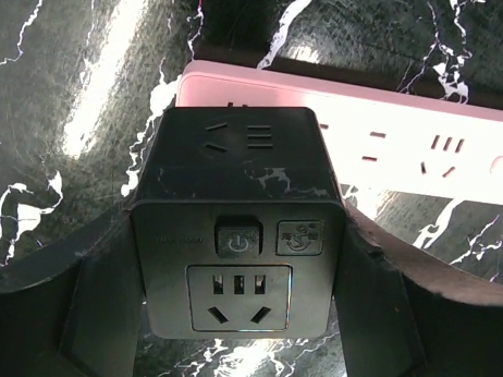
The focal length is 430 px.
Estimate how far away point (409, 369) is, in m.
0.07
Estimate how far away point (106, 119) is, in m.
0.21
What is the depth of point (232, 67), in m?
0.20
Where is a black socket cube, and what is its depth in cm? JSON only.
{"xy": [237, 214], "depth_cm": 11.5}
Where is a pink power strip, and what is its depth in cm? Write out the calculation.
Position in the image: (392, 141)
Endpoints: (376, 186), (392, 93)
Size in the image = √((392 − 376)² + (186 − 93)²) = 94 px
Actual size ≈ 4.5 cm
Depth = focal length × actual size ÷ size in the image = 430 × 4.5 ÷ 94 = 20.6 cm
